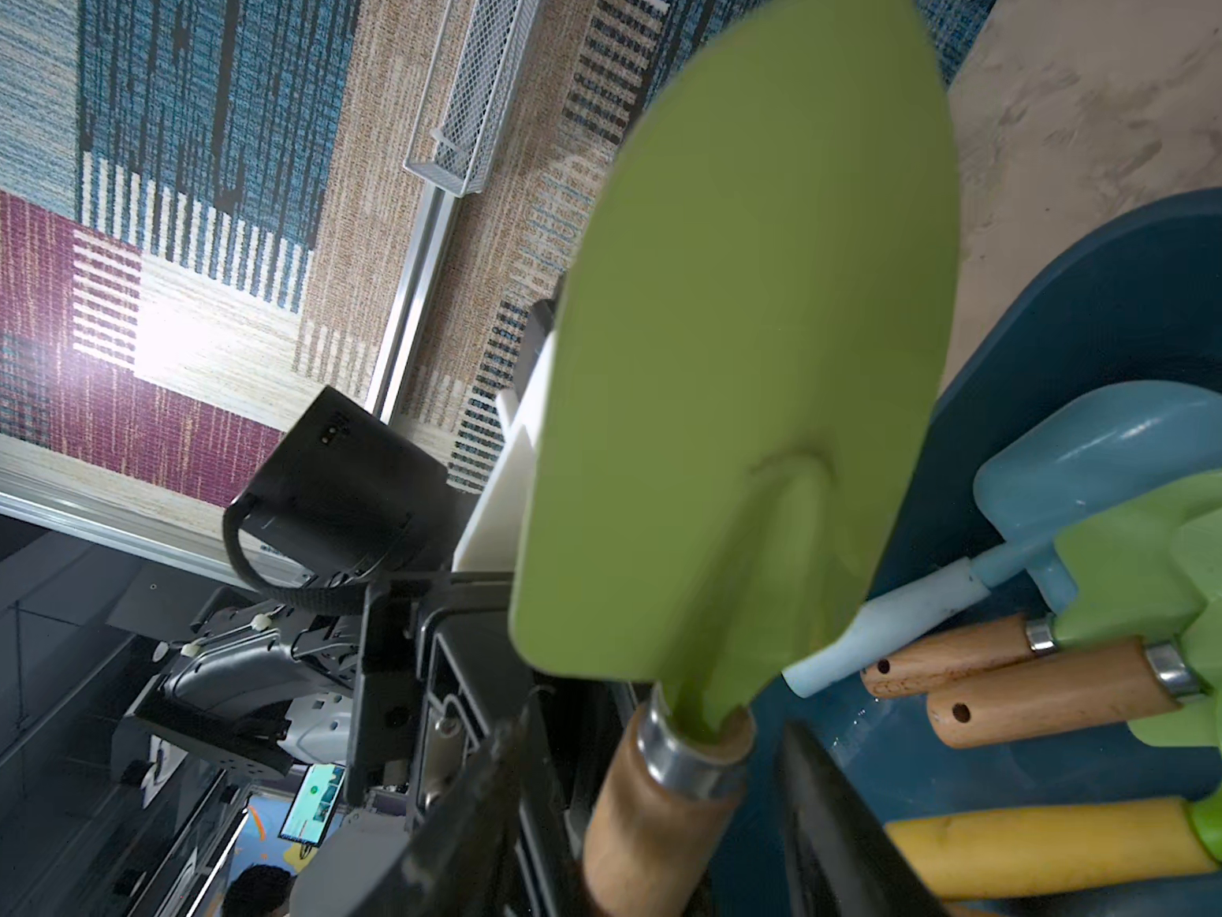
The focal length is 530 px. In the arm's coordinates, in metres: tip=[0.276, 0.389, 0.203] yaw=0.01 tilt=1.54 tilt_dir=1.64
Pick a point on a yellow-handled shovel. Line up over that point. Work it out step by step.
Yellow-handled shovel: at (1049, 848)
Where the gripper would land: (721, 764)
Error right in the picture ≈ -0.040 m (measured in the arm's xy plane; from this camera angle, the point appears right of the landing spot)
Error up in the picture ≈ 0.033 m (measured in the arm's xy plane; from this camera angle, the point appears below the landing spot)
Picture right, in the arm's axes = (cos(yaw), sin(yaw)) = (cos(0.01), sin(0.01)) = (1.000, 0.010)
Picture up, in the arm's axes = (-sin(yaw), cos(yaw)) = (-0.010, 1.000)
Move = error right * picture right + error up * picture up = -0.040 * (1.000, 0.010) + 0.033 * (-0.010, 1.000) = (-0.040, 0.033) m
New position = tip + move = (0.276, 0.389) + (-0.040, 0.033) = (0.236, 0.422) m
Distance to move = sqrt((-0.040)^2 + 0.033^2) = 0.052 m
Lined up already (within 0.02 m)? 0.052 >= 0.02, so no
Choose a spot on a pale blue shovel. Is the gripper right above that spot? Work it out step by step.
Pale blue shovel: at (1113, 462)
Where the gripper would land: (721, 764)
Error right in the picture ≈ 0.060 m
Error up in the picture ≈ 0.112 m
Picture right, in the arm's axes = (cos(yaw), sin(yaw)) = (cos(0.01), sin(0.01)) = (1.000, 0.010)
Picture up, in the arm's axes = (-sin(yaw), cos(yaw)) = (-0.010, 1.000)
Move = error right * picture right + error up * picture up = 0.060 * (1.000, 0.010) + 0.112 * (-0.010, 1.000) = (0.059, 0.113) m
New position = tip + move = (0.276, 0.389) + (0.059, 0.113) = (0.335, 0.502) m
Distance to move = sqrt(0.059^2 + 0.113^2) = 0.127 m
Lined up (within 0.02 m)? 0.127 >= 0.02, so no
